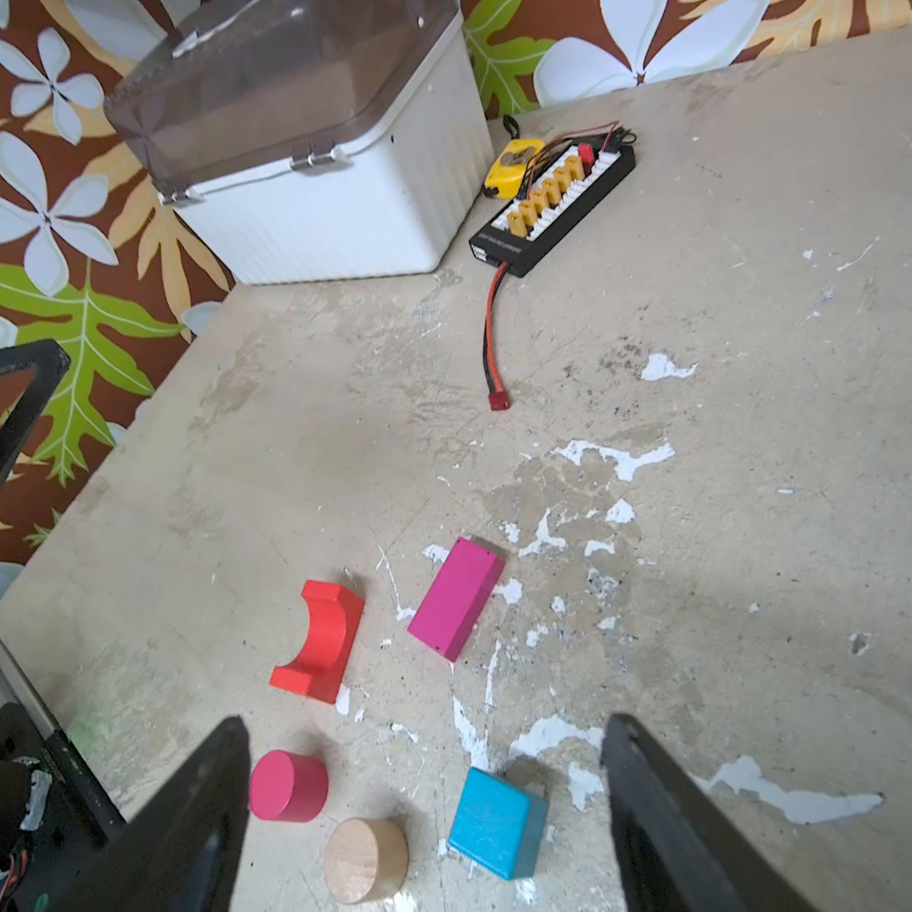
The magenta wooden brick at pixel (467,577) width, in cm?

roughly 3.1 centimeters

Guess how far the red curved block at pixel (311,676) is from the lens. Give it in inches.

Depth: 11.6 inches.

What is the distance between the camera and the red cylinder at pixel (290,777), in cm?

I'd estimate 26.7 centimeters.

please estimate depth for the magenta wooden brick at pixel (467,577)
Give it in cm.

Looks like 29.5 centimeters.

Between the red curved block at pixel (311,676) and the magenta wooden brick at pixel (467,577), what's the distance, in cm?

Somewhere around 10.4 centimeters.

